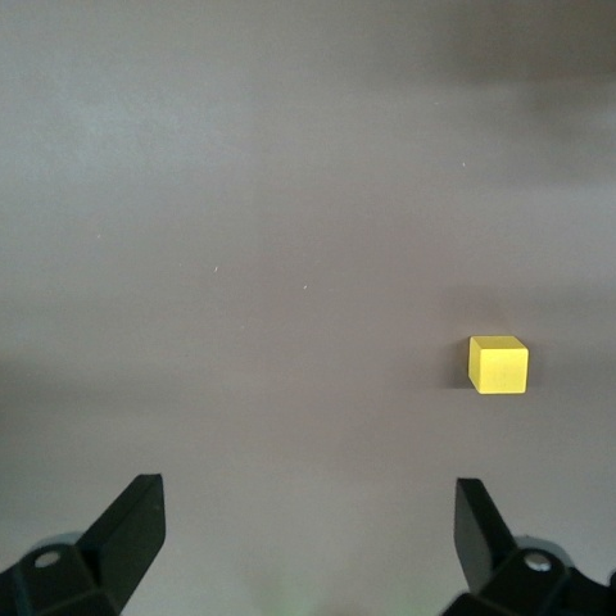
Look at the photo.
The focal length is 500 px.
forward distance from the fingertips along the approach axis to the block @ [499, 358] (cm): 34.5
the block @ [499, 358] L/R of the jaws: right
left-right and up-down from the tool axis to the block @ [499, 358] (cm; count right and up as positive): 17.1, -3.1
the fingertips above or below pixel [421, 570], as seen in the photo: above
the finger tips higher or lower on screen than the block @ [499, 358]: lower
